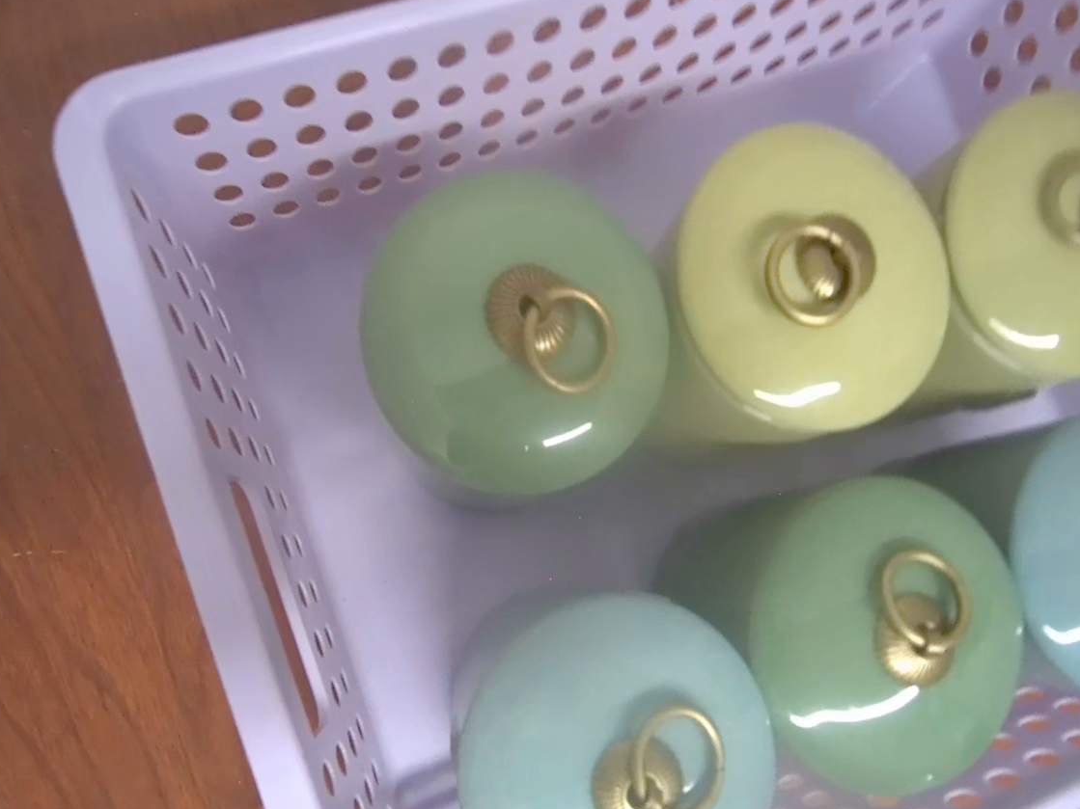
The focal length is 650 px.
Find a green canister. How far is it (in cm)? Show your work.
Pixel: (853, 582)
Edges: (765, 698), (981, 525)
Apparent size = √((981 - 765)² + (698 - 525)²) = 277 px
Physical size ≈ 7.5 cm
Distance = focal length · physical size / apparent size = 650 · 7.5 / 277 = 17.6 cm
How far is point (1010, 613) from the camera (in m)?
0.177
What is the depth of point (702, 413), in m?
0.199
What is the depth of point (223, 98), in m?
0.173
